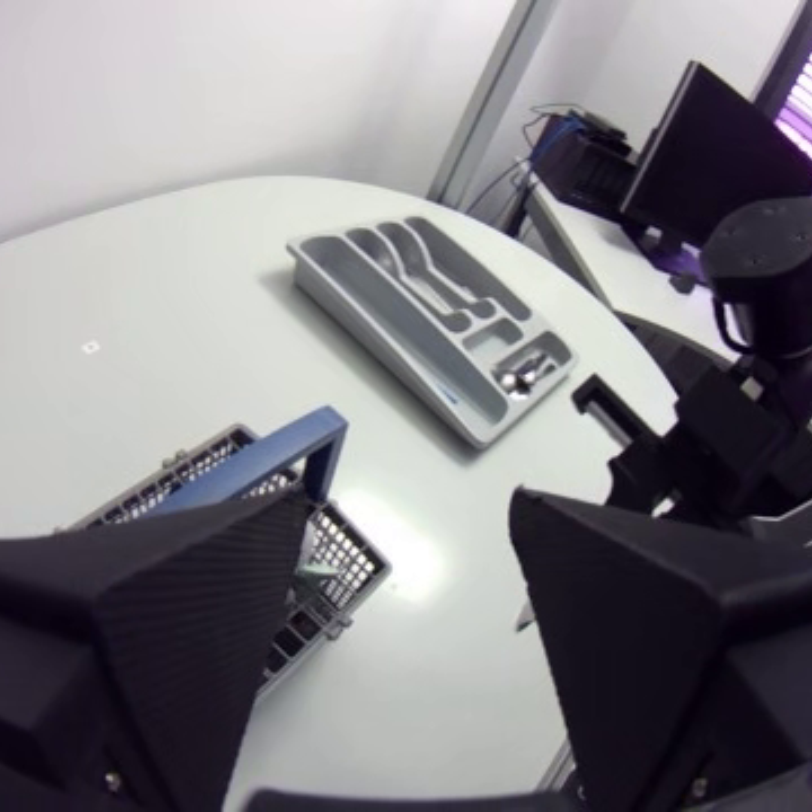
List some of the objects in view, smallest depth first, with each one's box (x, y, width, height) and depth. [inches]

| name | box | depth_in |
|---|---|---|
| gray plastic basket | [72, 426, 318, 273] | 10.8 |
| metal spoon | [496, 352, 54, 47] | 26.3 |
| gray cutlery tray | [286, 217, 291, 232] | 27.1 |

